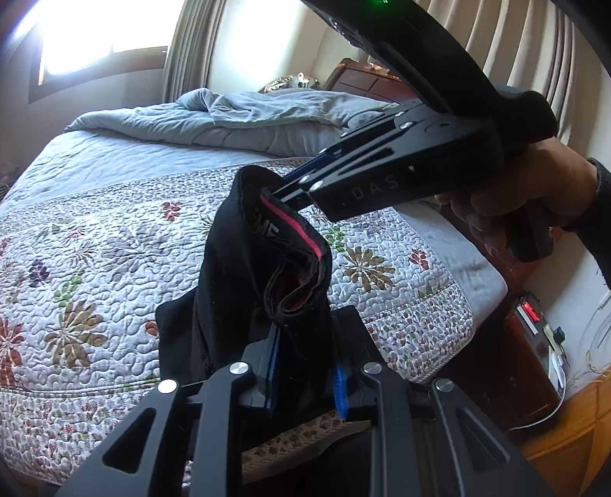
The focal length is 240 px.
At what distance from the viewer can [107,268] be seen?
1.043ft

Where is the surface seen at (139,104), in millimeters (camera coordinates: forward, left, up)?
(1312, 1321, 1185)

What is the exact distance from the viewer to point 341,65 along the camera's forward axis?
1411 millimetres

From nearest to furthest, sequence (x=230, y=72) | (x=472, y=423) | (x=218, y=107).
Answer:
1. (x=472, y=423)
2. (x=218, y=107)
3. (x=230, y=72)

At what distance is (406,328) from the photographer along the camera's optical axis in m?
0.408

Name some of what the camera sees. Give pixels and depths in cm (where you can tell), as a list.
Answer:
- crumpled grey duvet [247, 117]: 83.4 cm
- dark wooden nightstand [527, 346]

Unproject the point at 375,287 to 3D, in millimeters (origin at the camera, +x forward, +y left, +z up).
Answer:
(450, -136, -76)

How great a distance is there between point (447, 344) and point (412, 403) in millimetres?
457

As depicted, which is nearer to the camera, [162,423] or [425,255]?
[162,423]

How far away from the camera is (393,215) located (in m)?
0.692

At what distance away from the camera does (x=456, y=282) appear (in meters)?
0.545

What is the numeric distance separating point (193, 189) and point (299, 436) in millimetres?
603

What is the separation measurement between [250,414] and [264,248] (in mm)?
85

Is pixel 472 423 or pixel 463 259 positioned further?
pixel 463 259

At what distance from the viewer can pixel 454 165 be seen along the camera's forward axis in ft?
0.241

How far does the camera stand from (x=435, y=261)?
0.571 meters

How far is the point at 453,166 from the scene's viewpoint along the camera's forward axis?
7.4 cm

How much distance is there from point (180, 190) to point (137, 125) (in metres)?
0.645
